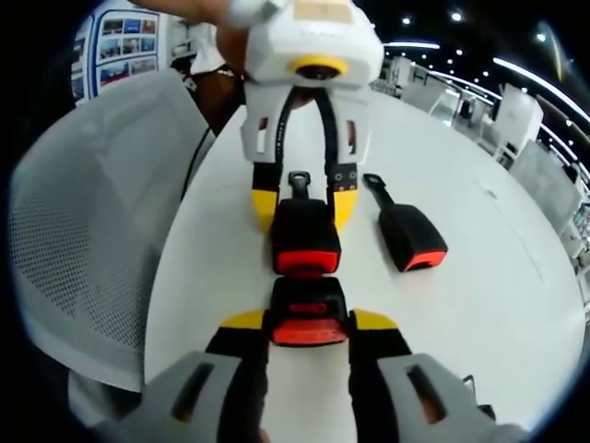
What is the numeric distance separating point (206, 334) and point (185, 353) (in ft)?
0.08

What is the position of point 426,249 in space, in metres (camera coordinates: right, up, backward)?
(0.106, -0.019, -0.141)

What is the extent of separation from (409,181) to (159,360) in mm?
371

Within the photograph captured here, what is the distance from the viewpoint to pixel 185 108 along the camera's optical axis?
0.26 metres

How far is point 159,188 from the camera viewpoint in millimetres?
198

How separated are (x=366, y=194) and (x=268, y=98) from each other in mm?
166

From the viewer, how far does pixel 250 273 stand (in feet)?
0.50

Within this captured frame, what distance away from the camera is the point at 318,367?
0.342 ft

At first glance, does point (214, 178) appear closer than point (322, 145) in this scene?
Yes

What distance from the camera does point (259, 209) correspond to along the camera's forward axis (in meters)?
0.16

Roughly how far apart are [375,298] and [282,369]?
89 mm

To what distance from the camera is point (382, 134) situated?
420 millimetres

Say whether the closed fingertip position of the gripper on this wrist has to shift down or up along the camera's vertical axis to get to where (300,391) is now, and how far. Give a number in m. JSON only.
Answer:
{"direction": "down", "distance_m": 0.043}

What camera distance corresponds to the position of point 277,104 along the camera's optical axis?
0.12 m

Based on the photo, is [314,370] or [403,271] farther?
[403,271]

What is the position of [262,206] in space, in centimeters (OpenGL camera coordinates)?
(-3.3, 1.7, -15.9)

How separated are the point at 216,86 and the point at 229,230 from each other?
1028 mm

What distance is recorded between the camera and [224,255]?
0.531ft

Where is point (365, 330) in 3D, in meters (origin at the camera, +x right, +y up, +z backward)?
(0.031, -0.051, -0.082)

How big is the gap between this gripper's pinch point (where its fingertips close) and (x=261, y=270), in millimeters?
54

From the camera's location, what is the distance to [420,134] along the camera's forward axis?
499 mm

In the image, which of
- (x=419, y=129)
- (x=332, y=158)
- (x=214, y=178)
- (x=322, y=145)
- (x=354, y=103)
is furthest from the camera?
(x=419, y=129)

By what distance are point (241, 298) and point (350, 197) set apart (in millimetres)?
120

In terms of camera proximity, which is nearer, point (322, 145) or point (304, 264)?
point (304, 264)

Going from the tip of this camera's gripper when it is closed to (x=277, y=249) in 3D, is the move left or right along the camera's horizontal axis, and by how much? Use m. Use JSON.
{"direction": "left", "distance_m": 0.022}

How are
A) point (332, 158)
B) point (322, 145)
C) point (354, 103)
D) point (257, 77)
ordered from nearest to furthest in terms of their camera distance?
point (257, 77) → point (354, 103) → point (332, 158) → point (322, 145)

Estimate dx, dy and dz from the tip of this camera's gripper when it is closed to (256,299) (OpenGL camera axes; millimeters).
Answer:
(-38, 7, -12)
